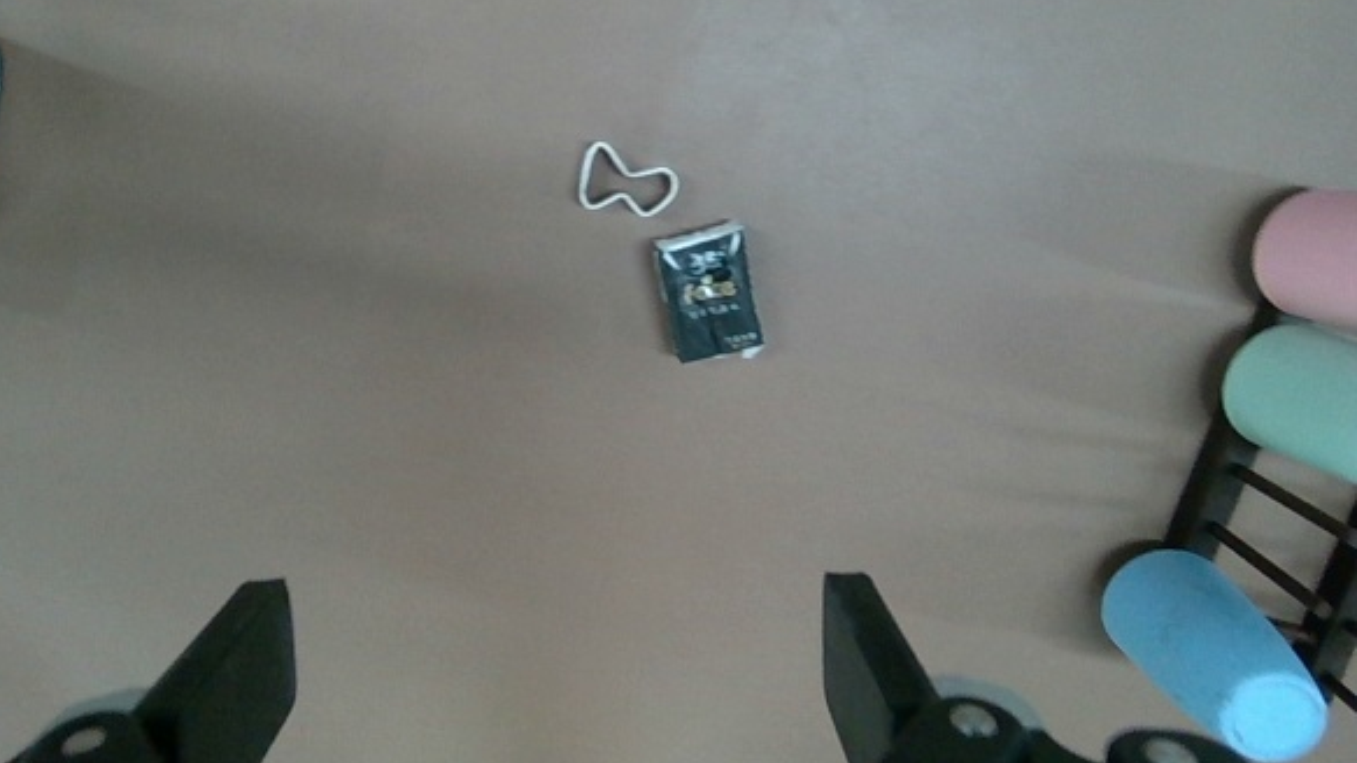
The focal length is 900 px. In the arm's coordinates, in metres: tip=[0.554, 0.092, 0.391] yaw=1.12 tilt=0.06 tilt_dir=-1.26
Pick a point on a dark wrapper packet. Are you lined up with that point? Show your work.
Dark wrapper packet: at (711, 298)
Going straight down, the gripper lands at: (623, 261)
Gap right in the picture ~ 0.052 m
Gap up in the picture ~ -0.018 m
Picture right, in the arm's axes = (cos(yaw), sin(yaw)) = (cos(1.12), sin(1.12)) = (0.436, 0.900)
Picture up, in the arm's axes = (-sin(yaw), cos(yaw)) = (-0.900, 0.436)
Move = gap right * picture right + gap up * picture up = 0.052 * (0.436, 0.900) + (-0.018) * (-0.900, 0.436) = (0.039, 0.039) m
New position = tip + move = (0.554, 0.092) + (0.039, 0.039) = (0.593, 0.131) m
Distance to move = sqrt(0.039**2 + 0.039**2) = 0.055 m
Lined up (within 0.02 m)? 0.055 >= 0.02, so no
